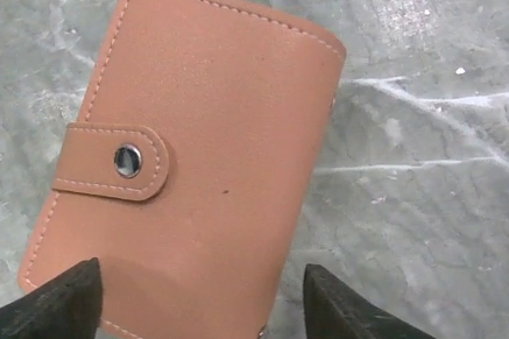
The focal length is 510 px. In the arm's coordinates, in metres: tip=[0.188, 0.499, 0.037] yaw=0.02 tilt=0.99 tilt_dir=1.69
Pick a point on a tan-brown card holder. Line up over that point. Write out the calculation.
Tan-brown card holder: at (211, 92)
Going straight down, the gripper lands at: (199, 275)
Offset right in the image ≈ 0.005 m
Offset up in the image ≈ 0.052 m
Image right, in the arm's axes = (cos(yaw), sin(yaw)) = (cos(0.02), sin(0.02)) = (1.000, 0.020)
Image up, in the arm's axes = (-sin(yaw), cos(yaw)) = (-0.020, 1.000)
Move = offset right · image right + offset up · image up = 0.005 · (1.000, 0.020) + 0.052 · (-0.020, 1.000) = (0.004, 0.052) m
Goal = tip + move = (0.188, 0.499) + (0.004, 0.052) = (0.192, 0.551) m
Length of the move = √(0.004² + 0.052²) = 0.052 m
Lined up already (within 0.02 m)? 0.052 ≥ 0.02, so no
